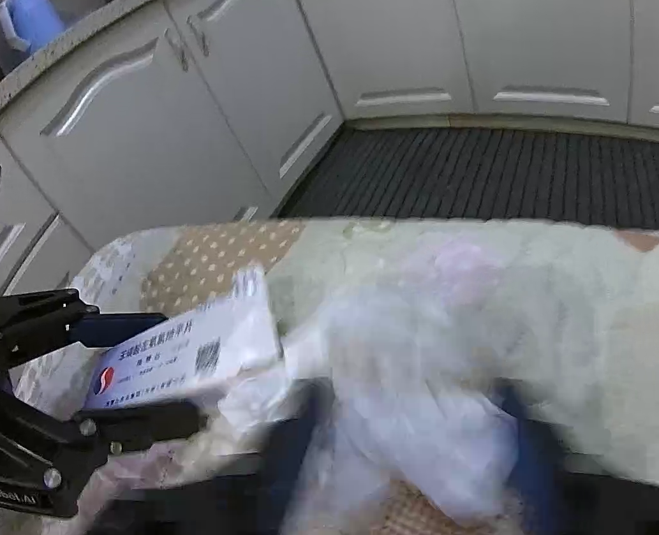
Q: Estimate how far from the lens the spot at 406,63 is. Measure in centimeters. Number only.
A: 104.9
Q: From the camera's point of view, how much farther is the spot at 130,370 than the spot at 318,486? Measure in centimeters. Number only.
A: 5.5
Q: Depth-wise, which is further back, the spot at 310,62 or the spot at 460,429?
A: spot at 310,62
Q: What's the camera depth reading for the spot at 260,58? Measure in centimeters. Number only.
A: 94.7
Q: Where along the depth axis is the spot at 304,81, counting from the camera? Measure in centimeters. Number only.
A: 111.9
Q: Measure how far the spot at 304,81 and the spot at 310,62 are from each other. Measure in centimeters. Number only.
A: 7.3
